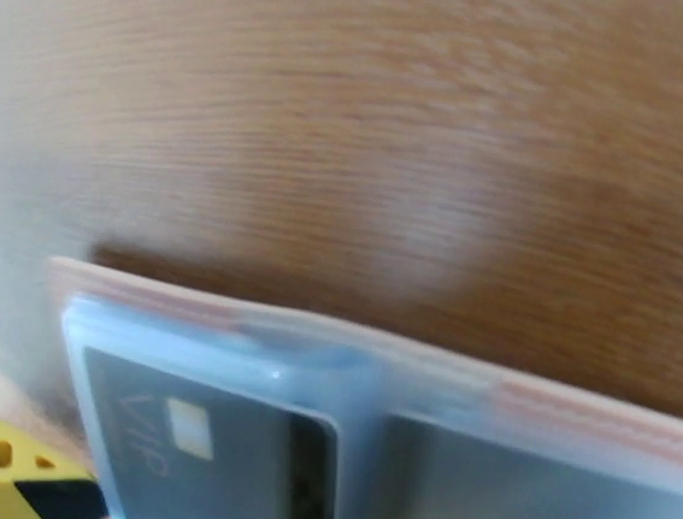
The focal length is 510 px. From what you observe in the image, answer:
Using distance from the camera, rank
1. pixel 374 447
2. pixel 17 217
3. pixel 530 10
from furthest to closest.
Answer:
pixel 17 217, pixel 374 447, pixel 530 10

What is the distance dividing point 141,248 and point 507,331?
2.80 inches

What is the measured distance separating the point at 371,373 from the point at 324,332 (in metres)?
0.012

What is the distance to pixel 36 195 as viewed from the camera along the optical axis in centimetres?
11.3

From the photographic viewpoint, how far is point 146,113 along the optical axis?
0.087 meters

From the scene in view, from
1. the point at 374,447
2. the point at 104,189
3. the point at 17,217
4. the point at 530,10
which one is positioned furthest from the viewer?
the point at 17,217

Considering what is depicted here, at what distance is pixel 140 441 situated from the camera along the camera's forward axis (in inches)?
3.55

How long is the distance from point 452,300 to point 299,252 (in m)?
0.025

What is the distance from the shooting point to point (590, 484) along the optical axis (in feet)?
0.194

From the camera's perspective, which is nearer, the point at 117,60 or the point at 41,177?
the point at 117,60

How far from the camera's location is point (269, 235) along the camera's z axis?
81mm

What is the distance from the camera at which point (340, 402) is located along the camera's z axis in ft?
0.233

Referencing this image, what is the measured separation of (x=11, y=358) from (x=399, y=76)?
163 mm

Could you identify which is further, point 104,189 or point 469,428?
point 104,189

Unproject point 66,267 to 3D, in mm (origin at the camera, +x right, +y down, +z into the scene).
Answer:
(-68, 1, 113)

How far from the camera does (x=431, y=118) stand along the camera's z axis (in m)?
0.064

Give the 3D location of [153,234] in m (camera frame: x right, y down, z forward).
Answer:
(-0.036, -0.005, 0.095)

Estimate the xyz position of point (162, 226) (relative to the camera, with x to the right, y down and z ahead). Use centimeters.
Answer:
(-3.4, -0.7, 9.3)

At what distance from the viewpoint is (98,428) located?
0.316 feet

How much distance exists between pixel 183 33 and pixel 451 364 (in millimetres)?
69

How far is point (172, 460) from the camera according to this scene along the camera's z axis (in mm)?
87

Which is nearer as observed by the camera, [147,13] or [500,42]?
[500,42]

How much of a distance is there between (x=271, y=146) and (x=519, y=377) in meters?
0.050
